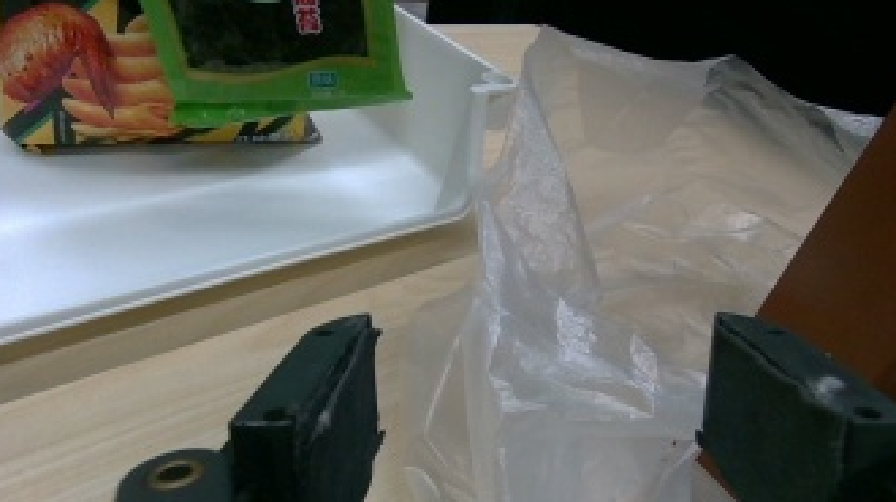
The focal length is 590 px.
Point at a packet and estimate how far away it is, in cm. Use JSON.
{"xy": [275, 50], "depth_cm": 27.0}
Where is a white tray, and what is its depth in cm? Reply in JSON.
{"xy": [66, 237], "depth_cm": 26.0}
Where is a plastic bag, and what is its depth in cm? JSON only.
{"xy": [555, 335], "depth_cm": 15.2}
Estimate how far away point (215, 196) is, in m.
0.306
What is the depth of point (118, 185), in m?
0.295
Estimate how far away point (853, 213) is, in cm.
14.4
